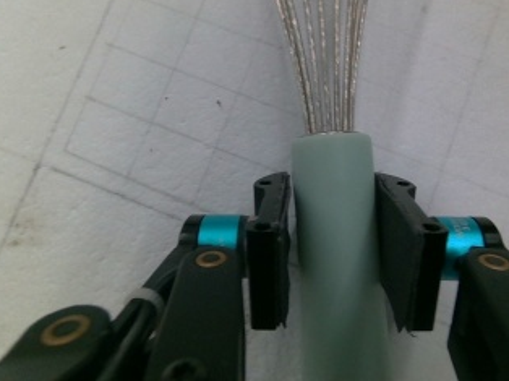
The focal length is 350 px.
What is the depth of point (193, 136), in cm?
11.4
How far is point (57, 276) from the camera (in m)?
0.11
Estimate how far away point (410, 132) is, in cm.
11.2
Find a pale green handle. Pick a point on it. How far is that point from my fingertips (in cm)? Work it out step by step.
Where the fingertips would meet: pixel (328, 206), depth ≈ 11.2 cm
Pale green handle: pixel (342, 300), depth ≈ 7.9 cm
Ahead = object depth - fingertip depth = 7.9 - 11.2 = -3.3 cm
Right of the fingertips ≈ 0.0 cm
Down from the fingertips ≈ 1.9 cm
Total distance = √(ahead² + right² + down²) = √((-3.3)² + 0.0² + 1.9²) = 3.8 cm
